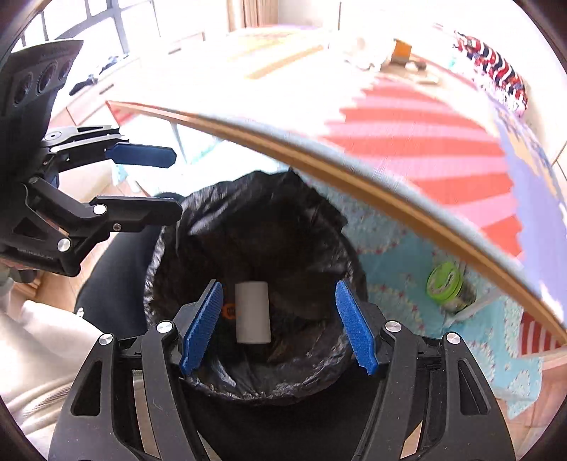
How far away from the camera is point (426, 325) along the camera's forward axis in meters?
0.30

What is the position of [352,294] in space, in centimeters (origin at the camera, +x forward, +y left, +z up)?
(9.9, -3.4, -3.0)

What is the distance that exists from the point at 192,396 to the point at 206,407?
0.71 inches

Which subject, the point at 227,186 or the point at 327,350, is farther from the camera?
the point at 227,186

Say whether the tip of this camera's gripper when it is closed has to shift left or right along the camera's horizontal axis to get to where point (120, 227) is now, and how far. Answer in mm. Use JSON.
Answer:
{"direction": "left", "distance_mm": 85}

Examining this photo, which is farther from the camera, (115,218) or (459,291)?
(459,291)

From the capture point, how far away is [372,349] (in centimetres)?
6.5

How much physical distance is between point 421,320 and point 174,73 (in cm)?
58.0

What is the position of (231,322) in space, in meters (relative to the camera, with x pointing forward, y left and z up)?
(0.321, 0.082, -0.145)

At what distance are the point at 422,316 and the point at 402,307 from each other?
0.05 meters

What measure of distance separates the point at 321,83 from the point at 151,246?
1.000ft

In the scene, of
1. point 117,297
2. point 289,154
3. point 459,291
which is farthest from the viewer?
point 459,291

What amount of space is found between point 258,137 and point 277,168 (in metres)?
0.34

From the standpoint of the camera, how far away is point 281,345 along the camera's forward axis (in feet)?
0.99

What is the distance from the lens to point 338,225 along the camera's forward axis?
228mm

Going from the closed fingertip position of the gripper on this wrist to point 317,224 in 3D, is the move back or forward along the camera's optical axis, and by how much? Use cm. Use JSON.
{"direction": "forward", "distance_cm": 9.5}

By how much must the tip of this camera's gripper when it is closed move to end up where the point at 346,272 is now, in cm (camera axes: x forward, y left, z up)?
(7.1, -6.0, -0.2)

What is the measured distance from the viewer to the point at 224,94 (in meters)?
0.17

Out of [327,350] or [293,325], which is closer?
[327,350]

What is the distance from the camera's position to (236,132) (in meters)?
0.14

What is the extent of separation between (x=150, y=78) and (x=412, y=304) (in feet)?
1.96

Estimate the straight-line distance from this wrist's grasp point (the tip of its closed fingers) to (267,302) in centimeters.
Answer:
20.9

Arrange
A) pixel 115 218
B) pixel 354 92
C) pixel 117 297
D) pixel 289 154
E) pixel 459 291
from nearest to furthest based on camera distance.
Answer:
pixel 115 218, pixel 289 154, pixel 354 92, pixel 117 297, pixel 459 291

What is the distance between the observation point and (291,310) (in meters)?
0.32

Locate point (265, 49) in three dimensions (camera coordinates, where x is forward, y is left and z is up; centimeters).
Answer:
(25.7, 2.7, 29.1)

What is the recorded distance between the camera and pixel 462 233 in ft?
0.31

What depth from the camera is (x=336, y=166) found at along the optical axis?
0.392 ft
